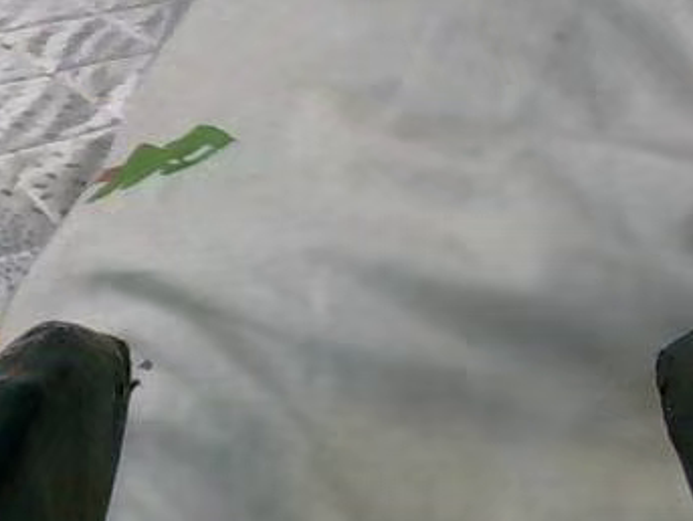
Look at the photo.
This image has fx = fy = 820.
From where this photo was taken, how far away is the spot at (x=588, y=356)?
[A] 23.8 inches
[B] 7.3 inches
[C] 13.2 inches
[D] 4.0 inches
[B] 7.3 inches
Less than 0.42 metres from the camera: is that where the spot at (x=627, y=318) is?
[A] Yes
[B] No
[A] Yes
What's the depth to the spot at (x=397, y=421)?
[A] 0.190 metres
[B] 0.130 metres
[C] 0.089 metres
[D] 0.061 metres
[A] 0.190 metres
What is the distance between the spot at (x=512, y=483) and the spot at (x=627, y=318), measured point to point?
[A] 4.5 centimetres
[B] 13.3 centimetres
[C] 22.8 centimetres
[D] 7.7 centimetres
[A] 4.5 centimetres
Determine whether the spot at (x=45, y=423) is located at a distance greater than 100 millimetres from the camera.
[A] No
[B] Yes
[A] No
